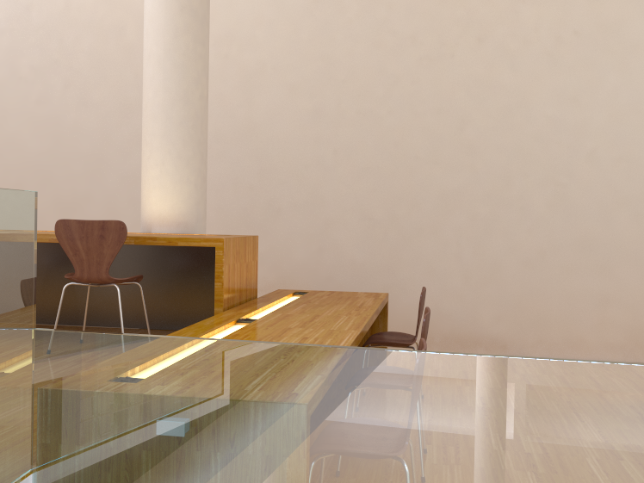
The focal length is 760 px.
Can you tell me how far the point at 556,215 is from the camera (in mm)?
6181

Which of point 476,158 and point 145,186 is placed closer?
point 145,186

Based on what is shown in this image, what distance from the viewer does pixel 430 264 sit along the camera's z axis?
6.34 meters

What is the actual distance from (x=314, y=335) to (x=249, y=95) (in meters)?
3.79

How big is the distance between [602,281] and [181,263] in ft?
11.2

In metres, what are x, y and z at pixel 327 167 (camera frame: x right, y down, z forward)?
(0.05, -0.63, 6.45)

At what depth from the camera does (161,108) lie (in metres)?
4.84

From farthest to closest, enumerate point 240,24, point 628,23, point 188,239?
1. point 240,24
2. point 628,23
3. point 188,239

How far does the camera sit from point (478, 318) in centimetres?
630

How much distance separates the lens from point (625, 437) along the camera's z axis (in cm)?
174

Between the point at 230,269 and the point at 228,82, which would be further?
the point at 228,82

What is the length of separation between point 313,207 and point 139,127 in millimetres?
1709

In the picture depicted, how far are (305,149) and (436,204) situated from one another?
120 cm

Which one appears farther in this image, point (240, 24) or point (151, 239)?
point (240, 24)

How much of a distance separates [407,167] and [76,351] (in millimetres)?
4604

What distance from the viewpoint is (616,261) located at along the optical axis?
6118 millimetres

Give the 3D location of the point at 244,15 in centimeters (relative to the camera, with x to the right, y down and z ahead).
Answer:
(-67, -194, 653)

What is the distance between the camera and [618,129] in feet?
20.0

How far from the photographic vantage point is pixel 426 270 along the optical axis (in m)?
6.35

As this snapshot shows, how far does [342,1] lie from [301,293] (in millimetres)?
2730

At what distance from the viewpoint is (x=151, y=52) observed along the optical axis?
488 cm

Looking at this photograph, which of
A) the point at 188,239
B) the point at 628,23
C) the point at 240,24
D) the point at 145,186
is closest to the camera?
the point at 188,239

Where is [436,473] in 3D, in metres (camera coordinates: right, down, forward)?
(0.28, 0.56, 1.84)
